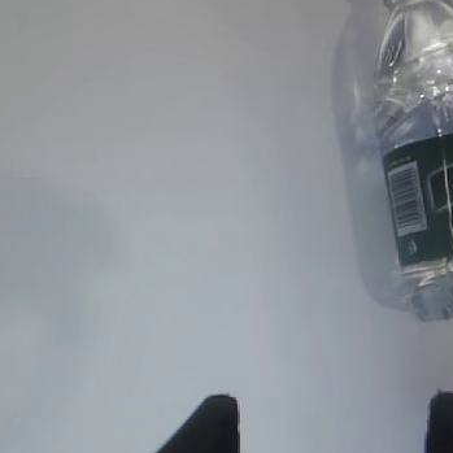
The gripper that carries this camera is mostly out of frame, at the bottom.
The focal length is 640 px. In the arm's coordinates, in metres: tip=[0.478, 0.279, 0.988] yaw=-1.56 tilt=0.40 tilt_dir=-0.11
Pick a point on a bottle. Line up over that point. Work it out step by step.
Bottle: at (439, 114)
Spot straight below the gripper: (307, 346)
Offset right in the picture ≈ 0.058 m
Offset up in the picture ≈ 0.107 m
Picture right, in the arm's axes = (cos(yaw), sin(yaw)) = (cos(-1.56), sin(-1.56)) = (0.011, -1.000)
Picture up, in the arm's axes = (-sin(yaw), cos(yaw)) = (1.000, 0.011)
Move = offset right × picture right + offset up × picture up = 0.058 × (0.011, -1.000) + 0.107 × (1.000, 0.011) = (0.108, -0.057) m
New position = tip + move = (0.478, 0.279) + (0.108, -0.057) = (0.586, 0.222) m
Length of the move = √(0.108² + (-0.057)²) = 0.122 m
Lined up before the move (within 0.02 m)? 0.122 ≥ 0.02, so no
